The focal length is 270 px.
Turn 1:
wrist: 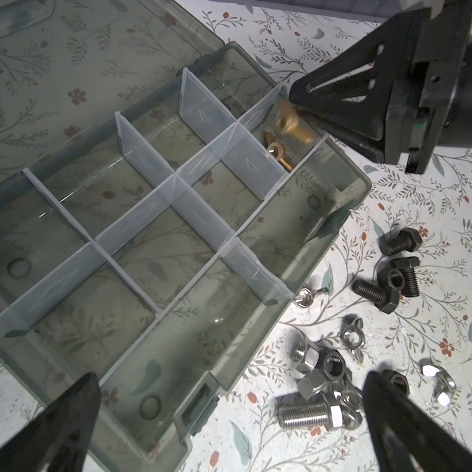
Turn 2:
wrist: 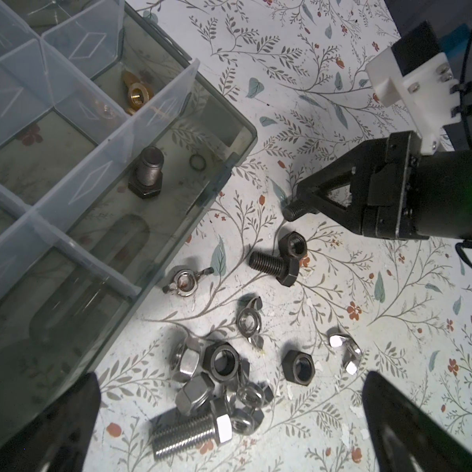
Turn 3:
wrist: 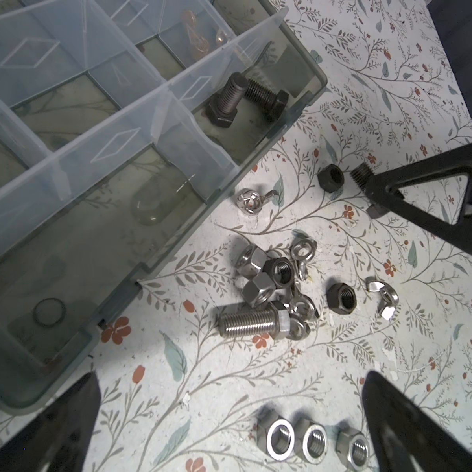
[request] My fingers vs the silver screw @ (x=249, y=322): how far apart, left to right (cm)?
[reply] 1.3 centimetres right.
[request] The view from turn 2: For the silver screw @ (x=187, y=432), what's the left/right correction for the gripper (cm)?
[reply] 2.7 centimetres left.
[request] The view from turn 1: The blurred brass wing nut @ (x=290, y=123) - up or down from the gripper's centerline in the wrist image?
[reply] Up.
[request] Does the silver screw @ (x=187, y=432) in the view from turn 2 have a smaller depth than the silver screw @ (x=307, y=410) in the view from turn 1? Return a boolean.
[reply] True
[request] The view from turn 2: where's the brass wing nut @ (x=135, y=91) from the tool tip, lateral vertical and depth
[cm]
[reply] 7.7 centimetres left / 8.9 centimetres up / 18.0 centimetres forward.
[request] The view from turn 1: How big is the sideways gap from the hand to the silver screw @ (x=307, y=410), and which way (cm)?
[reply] 6.3 centimetres right.
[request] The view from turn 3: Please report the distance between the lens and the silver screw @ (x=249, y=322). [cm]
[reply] 18.4 centimetres.
